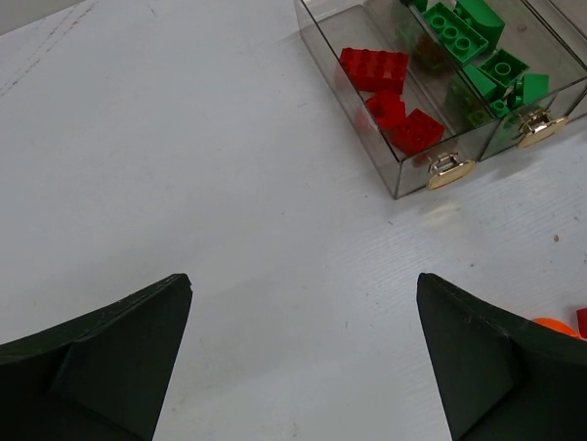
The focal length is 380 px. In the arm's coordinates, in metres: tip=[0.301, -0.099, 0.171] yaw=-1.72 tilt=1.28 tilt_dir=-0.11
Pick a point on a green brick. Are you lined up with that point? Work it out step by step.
Green brick: at (463, 41)
Going straight down, the gripper lands at: (334, 337)
Error right in the picture: about 0.128 m
Error up in the picture: about 0.256 m
Picture right, in the arm's axes = (cos(yaw), sin(yaw)) = (cos(-1.72), sin(-1.72)) = (-0.149, -0.989)
Picture up, in the arm's axes = (-sin(yaw), cos(yaw)) = (0.989, -0.149)
Move = error right * picture right + error up * picture up = 0.128 * (-0.149, -0.989) + 0.256 * (0.989, -0.149) = (0.234, -0.165) m
New position = tip + move = (0.301, -0.099) + (0.234, -0.165) = (0.535, -0.264) m
Distance to move = sqrt(0.234^2 + (-0.165)^2) = 0.286 m
Lined up (within 0.02 m)? 0.286 >= 0.02, so no
